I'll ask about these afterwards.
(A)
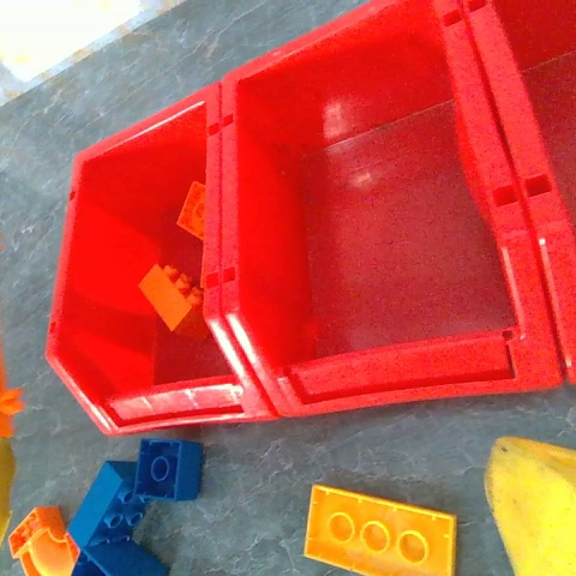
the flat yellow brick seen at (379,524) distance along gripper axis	6.9 centimeters.
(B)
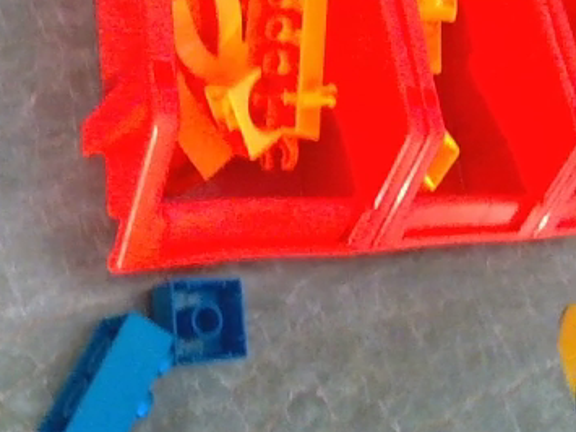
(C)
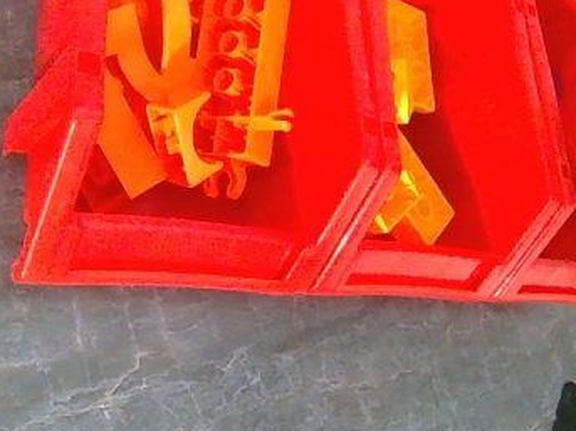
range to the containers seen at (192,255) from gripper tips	14.6 centimeters.
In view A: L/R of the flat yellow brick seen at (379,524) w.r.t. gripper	Right.
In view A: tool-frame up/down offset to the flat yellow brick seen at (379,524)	11.3 centimeters down.
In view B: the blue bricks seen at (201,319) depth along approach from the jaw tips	13.0 centimeters.
